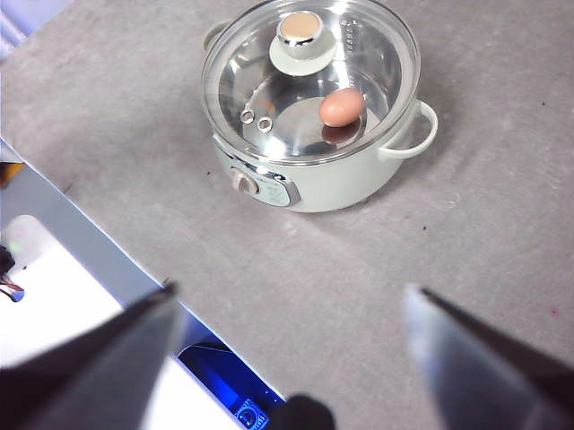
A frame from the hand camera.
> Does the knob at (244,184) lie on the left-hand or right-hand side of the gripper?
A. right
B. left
B
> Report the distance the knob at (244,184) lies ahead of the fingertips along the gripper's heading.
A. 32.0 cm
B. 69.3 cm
A
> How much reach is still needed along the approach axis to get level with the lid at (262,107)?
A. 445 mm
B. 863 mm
A
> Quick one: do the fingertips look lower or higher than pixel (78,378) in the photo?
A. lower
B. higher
B
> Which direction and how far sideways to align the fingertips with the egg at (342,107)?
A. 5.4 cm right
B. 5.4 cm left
A
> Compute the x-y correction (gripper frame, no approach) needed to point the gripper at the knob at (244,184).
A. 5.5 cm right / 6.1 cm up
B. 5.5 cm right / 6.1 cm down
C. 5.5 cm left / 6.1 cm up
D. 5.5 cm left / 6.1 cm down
D
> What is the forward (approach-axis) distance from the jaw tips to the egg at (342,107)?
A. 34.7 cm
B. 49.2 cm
A
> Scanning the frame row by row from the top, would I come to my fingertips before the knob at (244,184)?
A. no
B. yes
A
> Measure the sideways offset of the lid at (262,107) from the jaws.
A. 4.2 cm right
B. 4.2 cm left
B
